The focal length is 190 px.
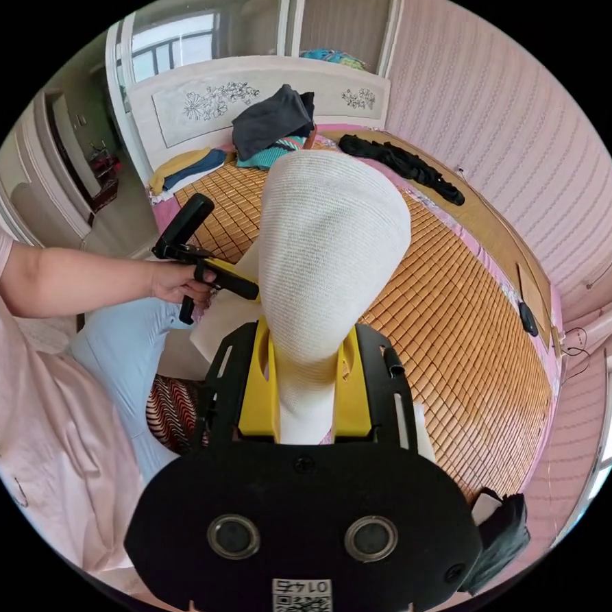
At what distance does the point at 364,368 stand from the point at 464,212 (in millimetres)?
1325

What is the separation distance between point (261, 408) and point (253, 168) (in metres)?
1.001

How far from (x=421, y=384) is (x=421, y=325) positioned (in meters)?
0.166

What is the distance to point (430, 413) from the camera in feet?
1.236

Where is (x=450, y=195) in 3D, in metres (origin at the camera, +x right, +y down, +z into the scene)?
(0.858, -0.665, 0.843)

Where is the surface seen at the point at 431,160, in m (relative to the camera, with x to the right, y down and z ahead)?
(1.084, -1.276, 1.172)

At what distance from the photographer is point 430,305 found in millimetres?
517

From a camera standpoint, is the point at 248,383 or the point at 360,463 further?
the point at 248,383

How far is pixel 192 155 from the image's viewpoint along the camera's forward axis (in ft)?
2.156

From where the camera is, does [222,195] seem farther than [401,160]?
No

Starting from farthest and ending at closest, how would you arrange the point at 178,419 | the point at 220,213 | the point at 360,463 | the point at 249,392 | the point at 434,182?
the point at 434,182, the point at 220,213, the point at 178,419, the point at 249,392, the point at 360,463

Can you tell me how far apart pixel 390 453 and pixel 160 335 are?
0.551 meters

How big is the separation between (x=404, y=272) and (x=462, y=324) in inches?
10.17

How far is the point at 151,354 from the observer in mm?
375

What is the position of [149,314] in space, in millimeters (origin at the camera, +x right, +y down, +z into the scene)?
(-403, 17, 398)

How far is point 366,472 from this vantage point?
39 millimetres

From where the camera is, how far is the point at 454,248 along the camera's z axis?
0.654 meters

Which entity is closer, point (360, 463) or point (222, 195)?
point (360, 463)

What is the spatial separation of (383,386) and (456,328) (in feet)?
1.982

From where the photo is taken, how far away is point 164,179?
2.005 ft

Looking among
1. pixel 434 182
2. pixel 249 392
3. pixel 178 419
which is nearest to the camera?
pixel 249 392

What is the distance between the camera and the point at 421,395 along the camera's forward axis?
397mm

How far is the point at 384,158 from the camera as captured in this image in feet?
2.912
